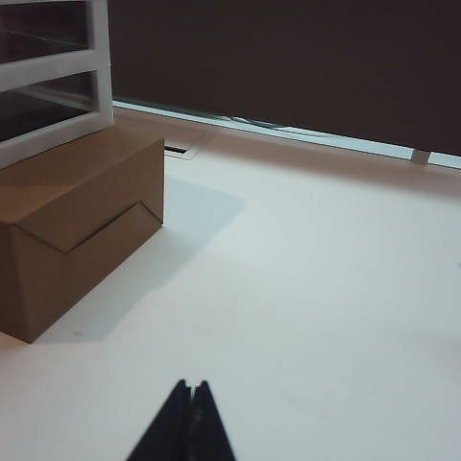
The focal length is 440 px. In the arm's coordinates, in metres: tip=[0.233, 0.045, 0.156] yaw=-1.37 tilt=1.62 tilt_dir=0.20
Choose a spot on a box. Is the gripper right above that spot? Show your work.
Box: pixel (38, 231)
Spot straight below the gripper: below the picture
Offset right in the picture ≈ -0.104 m
Offset up in the picture ≈ 0.159 m
Picture right, in the arm's axes = (cos(yaw), sin(yaw)) = (cos(-1.37), sin(-1.37)) = (0.199, -0.980)
Picture up, in the arm's axes = (-sin(yaw), cos(yaw)) = (0.980, 0.199)
Move = offset right · picture right + offset up · picture up = -0.104 · (0.199, -0.980) + 0.159 · (0.980, 0.199) = (0.135, 0.134) m
Goal = tip + move = (0.233, 0.045) + (0.135, 0.134) = (0.368, 0.179) m
Length of the move = √(0.135² + 0.134²) = 0.190 m
Lined up (within 0.02 m)? 0.190 ≥ 0.02, so no
